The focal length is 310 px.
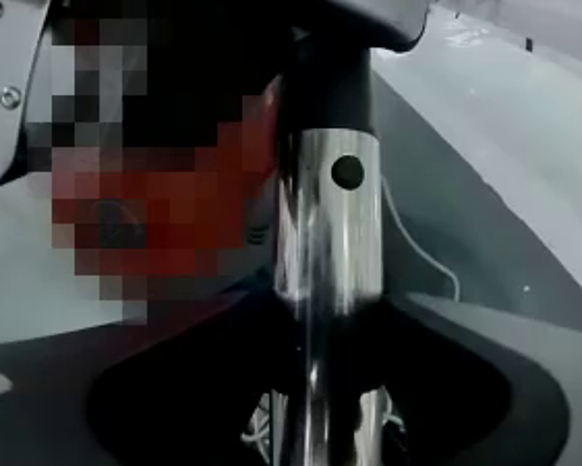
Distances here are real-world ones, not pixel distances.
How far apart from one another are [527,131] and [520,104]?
5.65 inches

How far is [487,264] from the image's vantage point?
463 millimetres

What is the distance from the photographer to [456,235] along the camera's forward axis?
0.509 metres

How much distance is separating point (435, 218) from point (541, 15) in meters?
0.375

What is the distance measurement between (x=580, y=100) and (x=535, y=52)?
0.360 metres

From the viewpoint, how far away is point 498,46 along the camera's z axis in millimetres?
964

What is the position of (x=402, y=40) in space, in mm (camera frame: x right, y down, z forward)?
(37, -62, 84)

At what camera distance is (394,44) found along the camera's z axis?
0.086m

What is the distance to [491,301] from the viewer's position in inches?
17.06

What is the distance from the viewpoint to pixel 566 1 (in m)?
0.225

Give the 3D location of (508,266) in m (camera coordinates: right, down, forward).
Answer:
(0.342, 0.071, 0.447)

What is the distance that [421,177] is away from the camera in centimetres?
60.0

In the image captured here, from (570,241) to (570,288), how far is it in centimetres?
19.2

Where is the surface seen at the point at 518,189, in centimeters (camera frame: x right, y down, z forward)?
(50.4, -7.0, 59.2)

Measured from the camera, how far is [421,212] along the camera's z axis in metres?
0.558

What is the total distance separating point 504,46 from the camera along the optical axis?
0.949 metres
